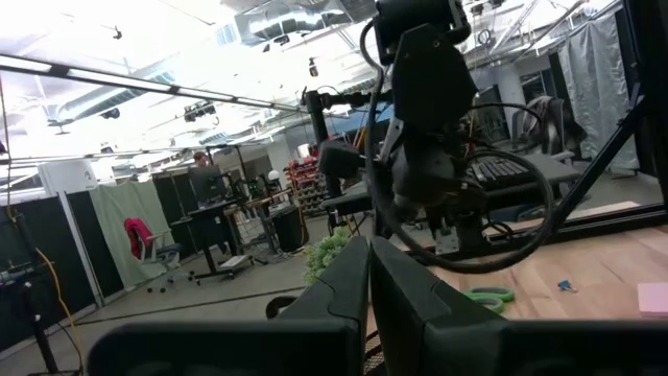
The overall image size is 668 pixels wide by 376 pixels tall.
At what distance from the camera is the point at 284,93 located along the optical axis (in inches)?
190.68

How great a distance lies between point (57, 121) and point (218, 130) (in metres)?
1.843

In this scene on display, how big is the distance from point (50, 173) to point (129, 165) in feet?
2.793

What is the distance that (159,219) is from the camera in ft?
14.295

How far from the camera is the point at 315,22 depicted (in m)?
3.628

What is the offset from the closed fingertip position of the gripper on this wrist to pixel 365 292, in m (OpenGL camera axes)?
(-0.004, -0.002, 0.039)

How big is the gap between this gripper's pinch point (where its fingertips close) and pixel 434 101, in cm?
18.8

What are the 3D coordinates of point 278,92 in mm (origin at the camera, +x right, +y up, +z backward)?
(-838, 1405, -4802)

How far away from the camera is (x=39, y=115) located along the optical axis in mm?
3862

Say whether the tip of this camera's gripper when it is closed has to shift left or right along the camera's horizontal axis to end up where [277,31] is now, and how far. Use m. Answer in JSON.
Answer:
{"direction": "left", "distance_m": 0.652}

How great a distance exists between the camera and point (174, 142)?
475.8cm

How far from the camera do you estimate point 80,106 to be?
13.256 feet

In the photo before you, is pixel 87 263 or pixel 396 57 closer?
pixel 396 57

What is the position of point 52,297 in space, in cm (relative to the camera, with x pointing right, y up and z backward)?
(-287.9, -107.1, -338.3)

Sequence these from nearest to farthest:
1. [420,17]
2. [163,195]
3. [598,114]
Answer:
[420,17]
[598,114]
[163,195]

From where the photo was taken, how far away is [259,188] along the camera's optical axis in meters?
4.406

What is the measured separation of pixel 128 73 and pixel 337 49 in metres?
2.571

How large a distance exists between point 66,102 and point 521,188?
4952 mm

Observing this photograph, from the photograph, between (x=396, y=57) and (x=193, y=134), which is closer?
(x=396, y=57)

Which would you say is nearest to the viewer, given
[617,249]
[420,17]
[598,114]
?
[420,17]

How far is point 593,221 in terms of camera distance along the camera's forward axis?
673mm

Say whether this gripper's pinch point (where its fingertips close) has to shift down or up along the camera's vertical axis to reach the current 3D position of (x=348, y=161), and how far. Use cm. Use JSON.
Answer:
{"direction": "up", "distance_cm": 5.0}

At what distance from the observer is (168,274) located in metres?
4.290

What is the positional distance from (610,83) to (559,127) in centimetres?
178.9

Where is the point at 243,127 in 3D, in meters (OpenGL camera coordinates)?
(-1.356, 0.919, -4.904)
